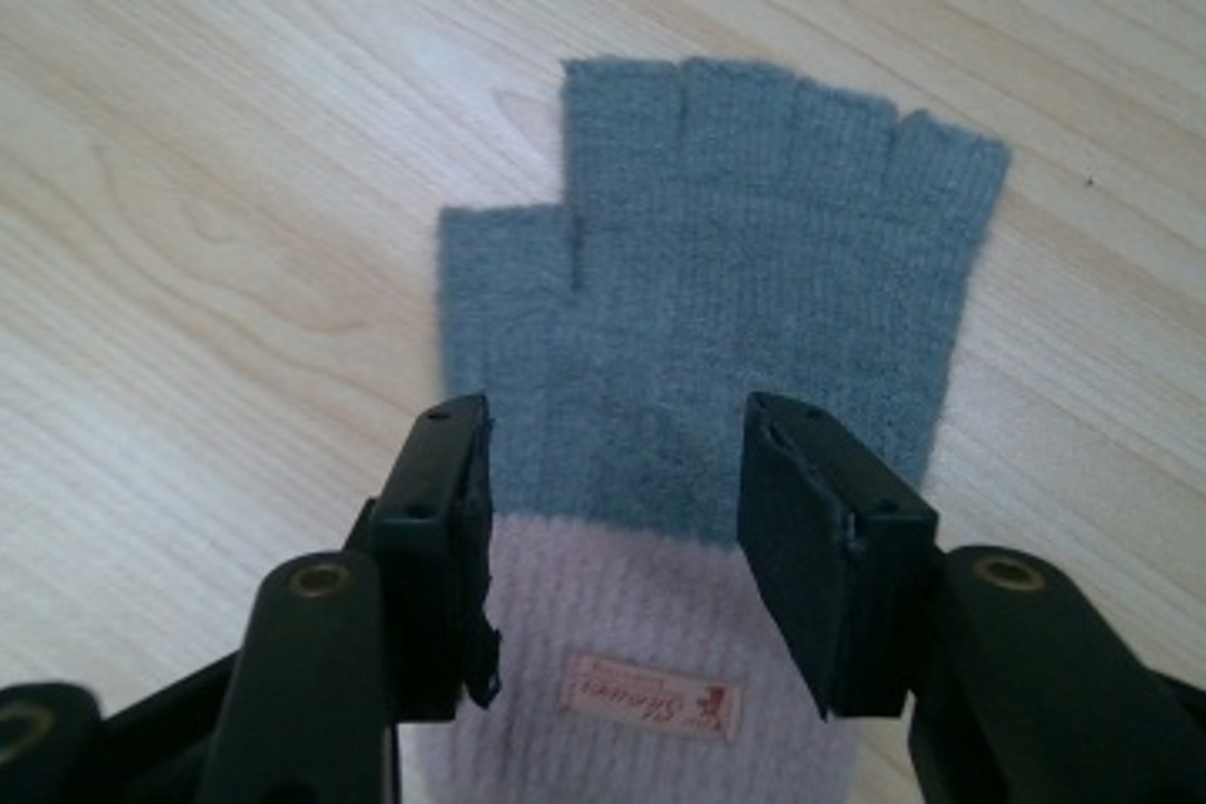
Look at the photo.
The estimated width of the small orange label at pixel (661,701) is 0.011 metres.
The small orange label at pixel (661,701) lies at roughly 0.138 metres from the camera.
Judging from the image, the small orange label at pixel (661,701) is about 0.033 metres long.
